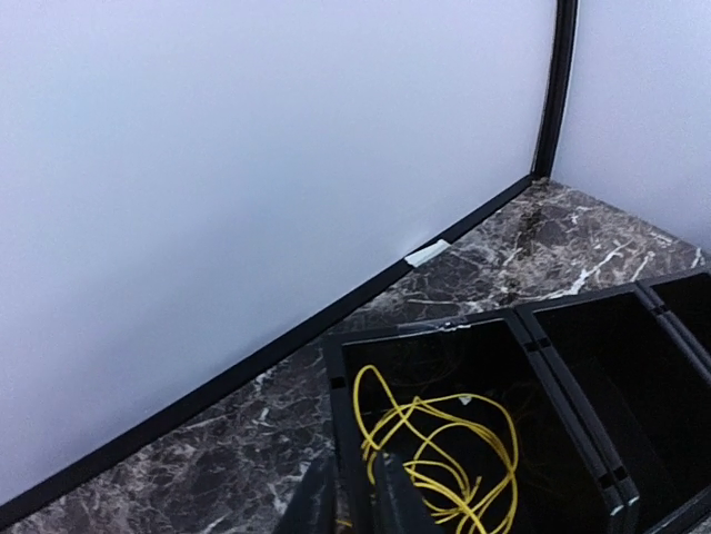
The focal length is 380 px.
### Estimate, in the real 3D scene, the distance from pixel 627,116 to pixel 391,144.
Around 47.1 cm, point to point.

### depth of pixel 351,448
Approximately 15.7 cm.

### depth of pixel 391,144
Depth: 33.9 cm.

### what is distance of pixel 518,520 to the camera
Around 18.1 cm.

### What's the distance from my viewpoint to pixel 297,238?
It's about 30.7 cm away.

